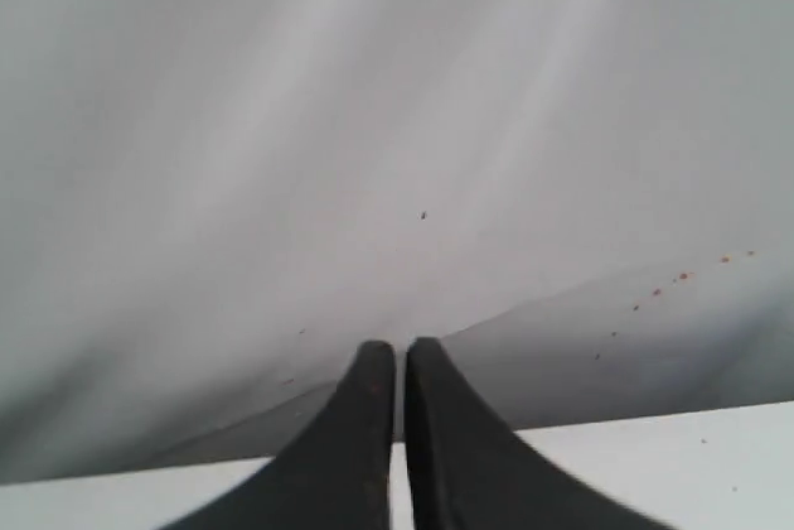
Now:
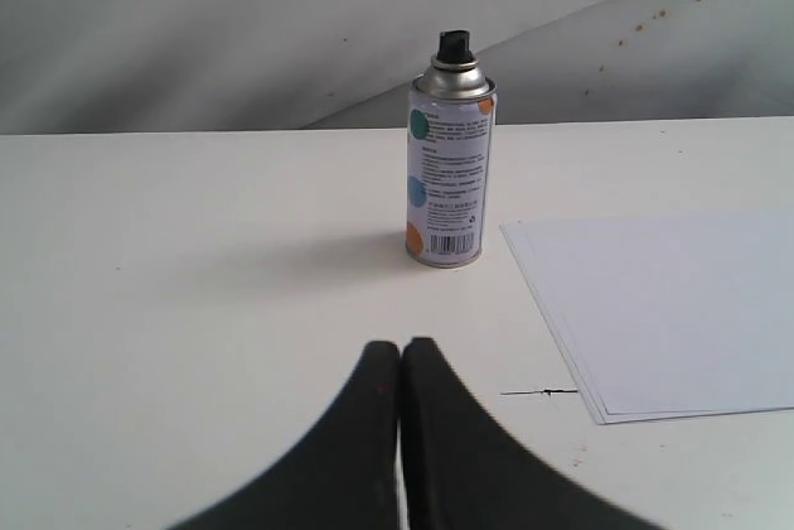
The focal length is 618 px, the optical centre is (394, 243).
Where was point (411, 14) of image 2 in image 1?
[383, 299]
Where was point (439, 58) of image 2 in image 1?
out of view
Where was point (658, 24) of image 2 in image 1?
[679, 287]
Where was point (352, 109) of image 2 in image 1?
[313, 396]
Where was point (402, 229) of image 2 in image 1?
out of view
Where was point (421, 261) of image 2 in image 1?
out of view
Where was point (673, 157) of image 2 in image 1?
[724, 508]
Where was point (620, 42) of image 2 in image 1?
[635, 307]
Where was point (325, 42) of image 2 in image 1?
[277, 334]
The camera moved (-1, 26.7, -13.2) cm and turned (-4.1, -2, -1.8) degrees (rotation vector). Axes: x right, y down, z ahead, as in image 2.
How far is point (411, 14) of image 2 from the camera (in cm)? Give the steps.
In image 1: (383, 299)
Lens distortion: small
With the camera's turn undone = (383, 299) rotated by (4.1, 2, 1.8) degrees = (404, 255)
Parallax in y = 255 - 14 = 241 px
Pixels from centre = 255 - 243 = 12 px
Depth = (focal length · move down - pixels from centre · move ahead) / parallax = (618 · 26.7 - 12 · (-13.2)) / 241 = (16500.6 - (-158.4)) / 241 = 16659 / 241 = 69.1 cm
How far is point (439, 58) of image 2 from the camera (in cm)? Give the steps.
In image 1: out of view, so can't triangulate
Depth ≈ 40.7 cm
